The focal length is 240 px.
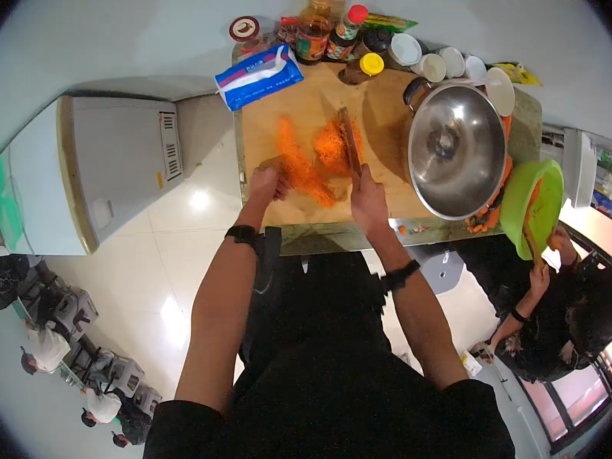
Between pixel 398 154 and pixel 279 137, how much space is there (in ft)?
1.01

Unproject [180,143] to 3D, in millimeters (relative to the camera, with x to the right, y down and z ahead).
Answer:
(-712, -483, 1135)

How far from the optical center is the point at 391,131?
1.744ft

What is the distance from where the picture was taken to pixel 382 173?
57.5cm

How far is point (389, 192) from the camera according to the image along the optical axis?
2.002ft

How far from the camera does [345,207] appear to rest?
0.62 meters

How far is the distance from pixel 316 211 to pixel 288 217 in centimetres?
7.4

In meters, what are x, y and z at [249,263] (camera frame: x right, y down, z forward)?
(-0.088, 0.054, 0.360)

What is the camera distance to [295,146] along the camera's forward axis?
20.58 inches

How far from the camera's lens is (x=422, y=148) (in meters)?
0.55

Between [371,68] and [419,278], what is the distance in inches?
15.75

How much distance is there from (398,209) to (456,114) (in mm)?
327

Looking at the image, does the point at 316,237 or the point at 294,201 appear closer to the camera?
the point at 294,201

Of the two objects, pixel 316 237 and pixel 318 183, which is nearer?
pixel 318 183

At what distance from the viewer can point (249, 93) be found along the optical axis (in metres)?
0.41

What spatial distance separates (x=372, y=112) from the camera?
511mm

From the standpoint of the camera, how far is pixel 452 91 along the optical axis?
17.20 inches

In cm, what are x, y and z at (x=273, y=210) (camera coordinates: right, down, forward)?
(-8.4, -4.9, 59.7)

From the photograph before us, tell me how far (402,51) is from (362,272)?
2.045ft

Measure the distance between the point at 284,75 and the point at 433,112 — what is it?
391mm
